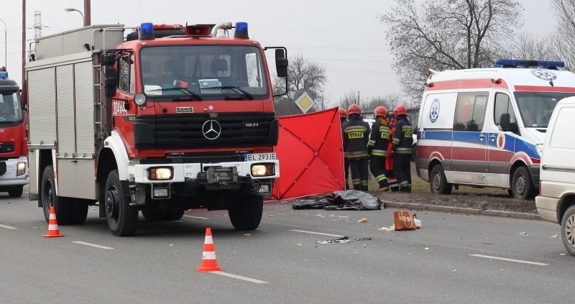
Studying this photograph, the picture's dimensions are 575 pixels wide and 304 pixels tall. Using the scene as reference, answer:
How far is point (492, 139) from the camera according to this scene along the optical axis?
2011 cm

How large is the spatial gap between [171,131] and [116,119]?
45.5 inches

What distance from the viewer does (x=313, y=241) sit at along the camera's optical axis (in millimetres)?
13953

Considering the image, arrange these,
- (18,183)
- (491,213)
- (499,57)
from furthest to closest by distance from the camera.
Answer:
(499,57) > (18,183) > (491,213)

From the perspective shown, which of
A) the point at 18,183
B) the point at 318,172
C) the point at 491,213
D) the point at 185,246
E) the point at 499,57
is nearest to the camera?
the point at 185,246

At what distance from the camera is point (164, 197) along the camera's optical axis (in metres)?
14.3

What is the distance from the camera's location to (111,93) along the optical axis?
1478 cm

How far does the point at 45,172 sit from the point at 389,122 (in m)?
9.16

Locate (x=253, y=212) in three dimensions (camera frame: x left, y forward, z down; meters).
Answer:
(0.53, 15.66, 0.93)

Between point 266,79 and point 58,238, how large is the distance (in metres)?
3.92

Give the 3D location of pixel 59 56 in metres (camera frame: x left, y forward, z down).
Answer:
(3.85, 17.06, -1.61)

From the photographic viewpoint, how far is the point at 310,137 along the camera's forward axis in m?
22.0

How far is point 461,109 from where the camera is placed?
21078 mm

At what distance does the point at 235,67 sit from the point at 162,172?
1932mm

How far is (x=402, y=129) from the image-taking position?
73.7 ft

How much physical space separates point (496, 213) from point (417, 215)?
55.5 inches

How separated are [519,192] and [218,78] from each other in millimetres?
7327

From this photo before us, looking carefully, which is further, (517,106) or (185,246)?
(517,106)

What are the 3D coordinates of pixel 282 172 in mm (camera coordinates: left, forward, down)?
(115, 21516, 428)

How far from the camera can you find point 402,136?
22.5 metres

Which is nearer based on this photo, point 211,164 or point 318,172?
point 211,164

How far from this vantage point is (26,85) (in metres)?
18.6
